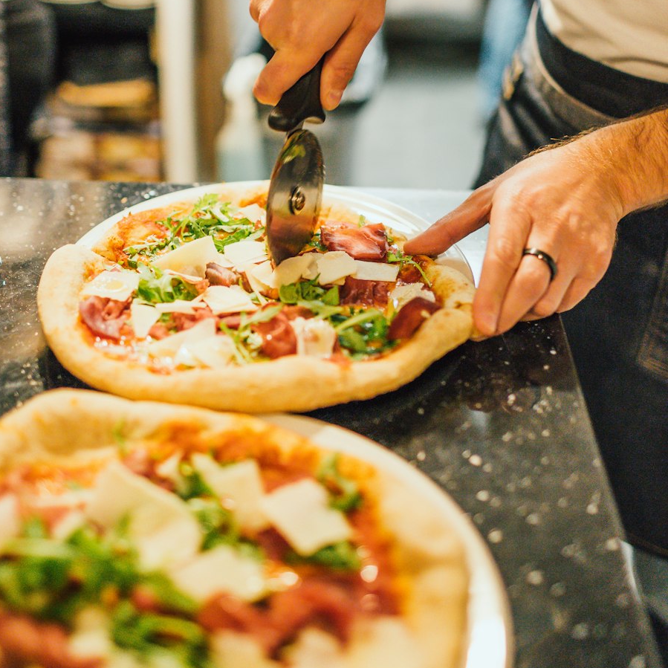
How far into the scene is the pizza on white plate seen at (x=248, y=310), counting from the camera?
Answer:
81.6 centimeters
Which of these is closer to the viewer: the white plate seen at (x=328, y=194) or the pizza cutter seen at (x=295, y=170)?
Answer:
The pizza cutter
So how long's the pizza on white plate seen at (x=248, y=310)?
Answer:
28.7 centimeters
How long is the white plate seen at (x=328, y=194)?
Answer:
29.1 centimeters
